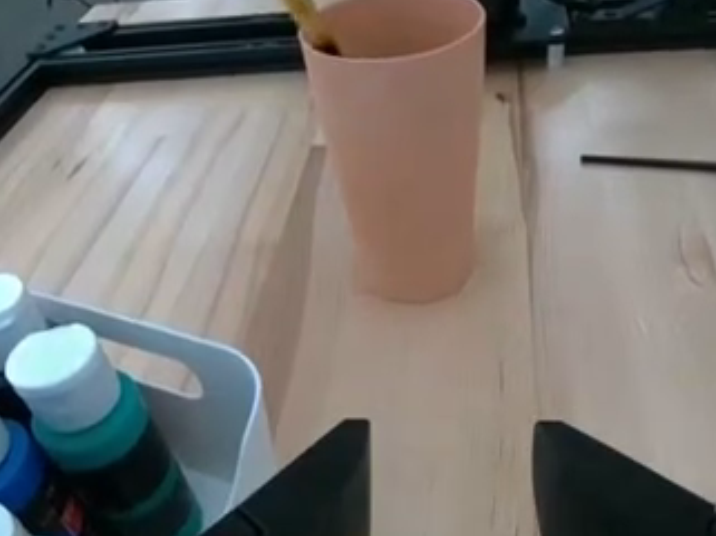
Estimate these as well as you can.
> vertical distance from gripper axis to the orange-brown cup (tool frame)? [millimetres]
up by 30 mm
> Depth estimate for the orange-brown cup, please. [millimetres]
290 mm
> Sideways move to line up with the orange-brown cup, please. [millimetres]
left by 8 mm
